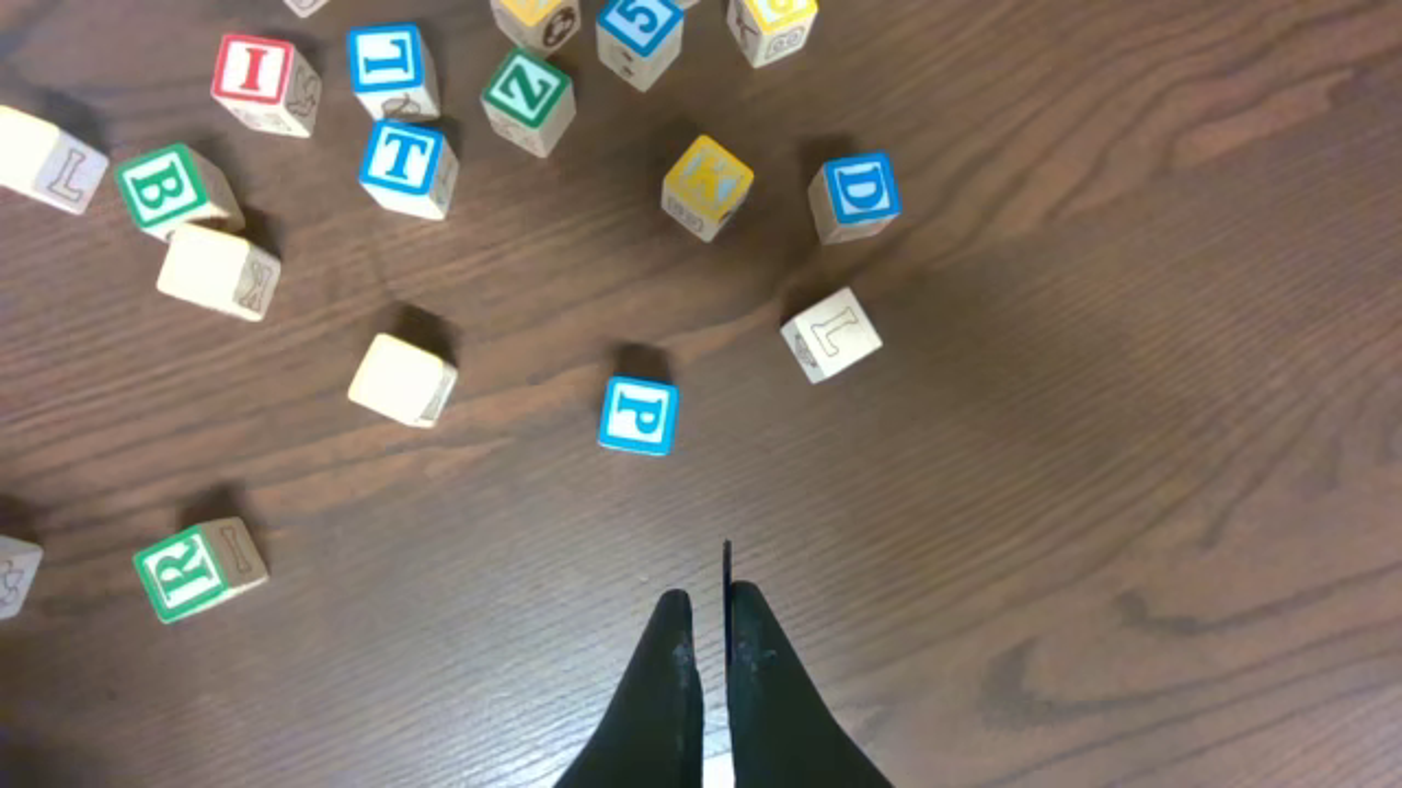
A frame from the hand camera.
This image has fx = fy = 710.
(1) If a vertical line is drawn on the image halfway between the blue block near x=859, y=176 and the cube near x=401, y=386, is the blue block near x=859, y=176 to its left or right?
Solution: right
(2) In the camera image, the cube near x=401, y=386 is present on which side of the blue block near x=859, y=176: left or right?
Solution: left
